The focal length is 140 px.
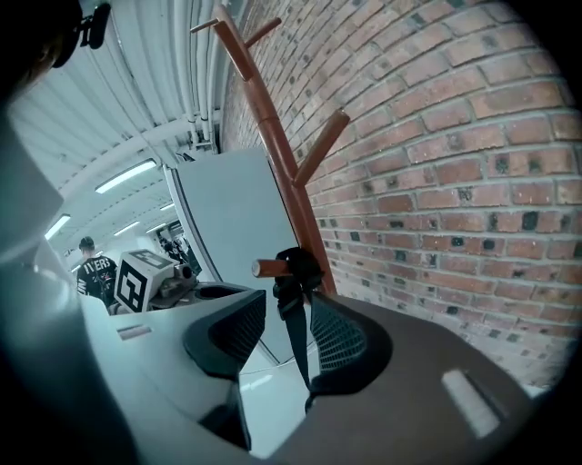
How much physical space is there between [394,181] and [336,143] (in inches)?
8.92

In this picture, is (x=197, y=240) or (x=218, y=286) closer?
(x=218, y=286)

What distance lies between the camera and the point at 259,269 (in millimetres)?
116

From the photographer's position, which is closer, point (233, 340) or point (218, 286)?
point (233, 340)

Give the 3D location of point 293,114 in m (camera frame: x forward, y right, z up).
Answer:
(0.503, 0.005, 0.503)

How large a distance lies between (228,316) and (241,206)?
2.243 feet

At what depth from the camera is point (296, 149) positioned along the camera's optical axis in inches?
23.51

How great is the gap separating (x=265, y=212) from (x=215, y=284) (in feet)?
1.92

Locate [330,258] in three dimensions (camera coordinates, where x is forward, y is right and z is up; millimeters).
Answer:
(731, 211, -164)

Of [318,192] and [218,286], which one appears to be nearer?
[218,286]

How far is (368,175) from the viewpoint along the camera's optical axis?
372 millimetres

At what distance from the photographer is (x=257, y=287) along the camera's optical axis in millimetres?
732

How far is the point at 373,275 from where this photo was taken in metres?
0.51

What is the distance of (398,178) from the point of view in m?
0.30

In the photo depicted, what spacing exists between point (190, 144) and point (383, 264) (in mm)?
3260

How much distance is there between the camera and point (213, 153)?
2.24 metres

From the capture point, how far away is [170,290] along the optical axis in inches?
4.98
